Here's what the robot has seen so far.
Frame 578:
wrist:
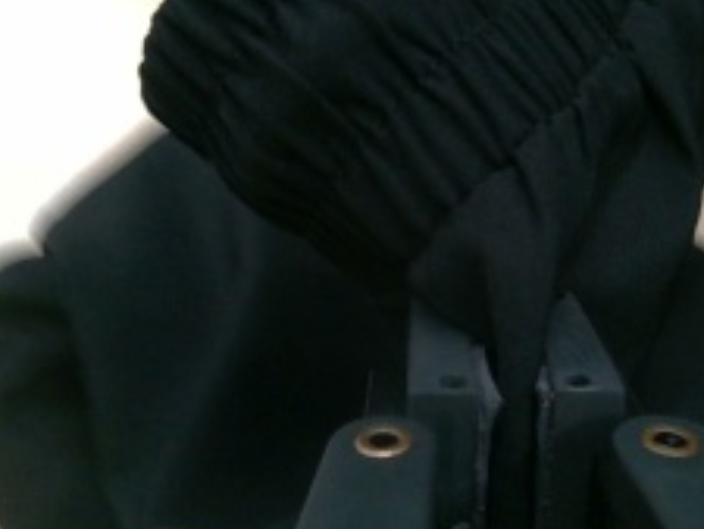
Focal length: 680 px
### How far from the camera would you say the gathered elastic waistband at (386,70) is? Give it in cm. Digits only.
8.9

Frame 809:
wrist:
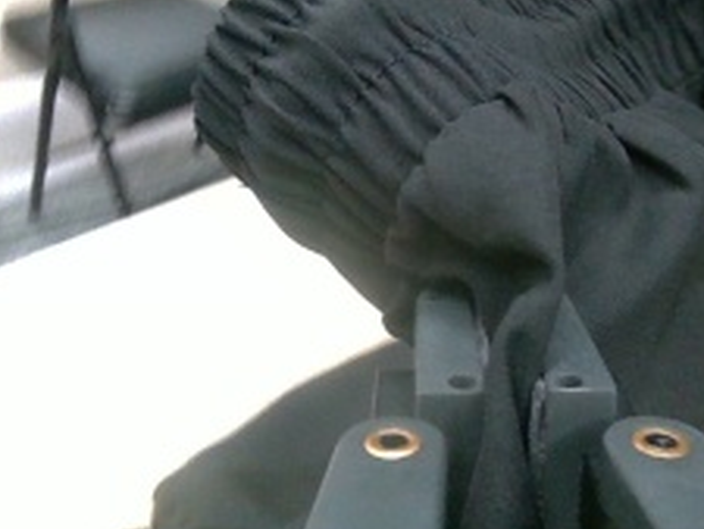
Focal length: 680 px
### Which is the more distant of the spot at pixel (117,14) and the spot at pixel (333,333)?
spot at pixel (117,14)

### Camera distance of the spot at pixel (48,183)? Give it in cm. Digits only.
152.7

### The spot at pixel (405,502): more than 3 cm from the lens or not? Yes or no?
Yes

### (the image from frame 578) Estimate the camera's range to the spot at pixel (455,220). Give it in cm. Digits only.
9.1

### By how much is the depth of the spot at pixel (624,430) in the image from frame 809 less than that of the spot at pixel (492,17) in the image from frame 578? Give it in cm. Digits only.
2.2

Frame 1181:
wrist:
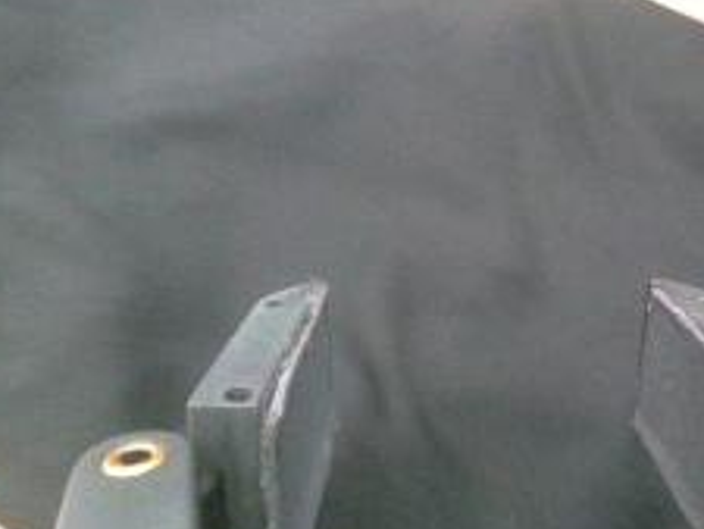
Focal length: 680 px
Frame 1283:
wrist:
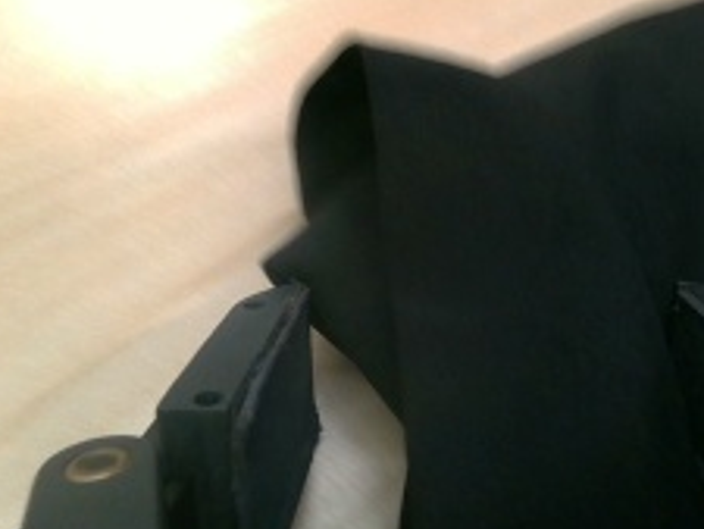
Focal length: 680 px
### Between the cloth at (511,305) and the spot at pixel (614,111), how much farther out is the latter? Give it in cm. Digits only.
4.4

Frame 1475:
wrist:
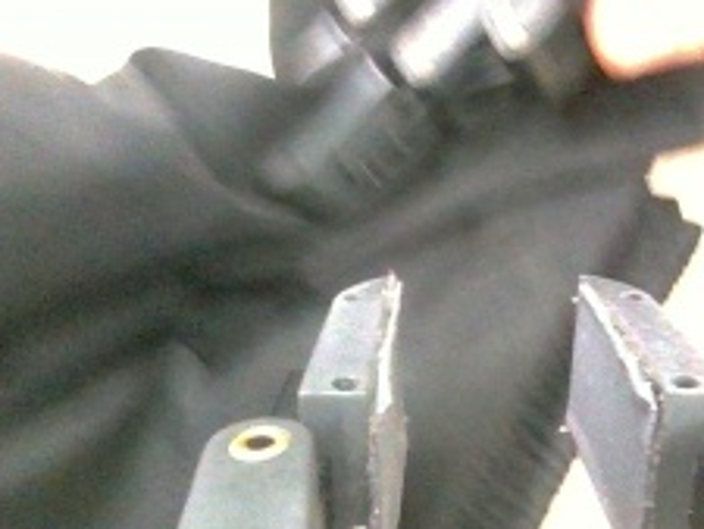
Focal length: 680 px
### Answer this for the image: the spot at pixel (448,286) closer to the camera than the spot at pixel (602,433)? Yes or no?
No

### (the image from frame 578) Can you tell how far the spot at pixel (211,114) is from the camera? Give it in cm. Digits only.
9.5

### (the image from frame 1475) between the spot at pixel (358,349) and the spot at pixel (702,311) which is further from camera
spot at pixel (702,311)

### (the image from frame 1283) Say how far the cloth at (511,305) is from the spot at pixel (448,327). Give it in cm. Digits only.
1.3

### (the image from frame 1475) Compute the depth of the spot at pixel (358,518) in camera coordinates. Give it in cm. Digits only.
7.7

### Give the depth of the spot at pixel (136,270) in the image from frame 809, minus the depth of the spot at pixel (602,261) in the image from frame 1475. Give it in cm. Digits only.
22.0

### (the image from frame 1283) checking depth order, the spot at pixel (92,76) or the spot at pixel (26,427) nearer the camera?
spot at pixel (26,427)

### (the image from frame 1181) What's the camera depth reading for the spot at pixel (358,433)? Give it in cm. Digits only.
18.8

